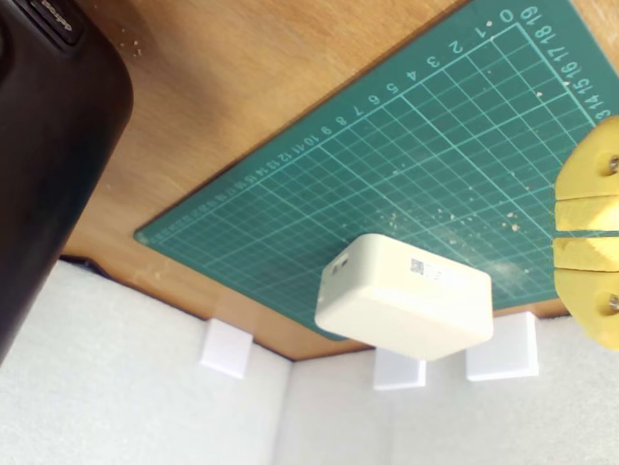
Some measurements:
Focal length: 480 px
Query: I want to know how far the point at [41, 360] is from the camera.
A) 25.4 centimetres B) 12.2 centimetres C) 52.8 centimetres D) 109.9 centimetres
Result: C
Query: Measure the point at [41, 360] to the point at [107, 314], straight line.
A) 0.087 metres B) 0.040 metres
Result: A
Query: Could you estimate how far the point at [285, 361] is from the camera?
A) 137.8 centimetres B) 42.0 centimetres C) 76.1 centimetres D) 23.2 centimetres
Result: C
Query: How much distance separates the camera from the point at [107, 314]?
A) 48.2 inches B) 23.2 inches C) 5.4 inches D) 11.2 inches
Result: B
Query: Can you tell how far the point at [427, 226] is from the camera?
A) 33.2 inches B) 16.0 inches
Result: B
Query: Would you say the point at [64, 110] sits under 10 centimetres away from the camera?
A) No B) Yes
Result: A
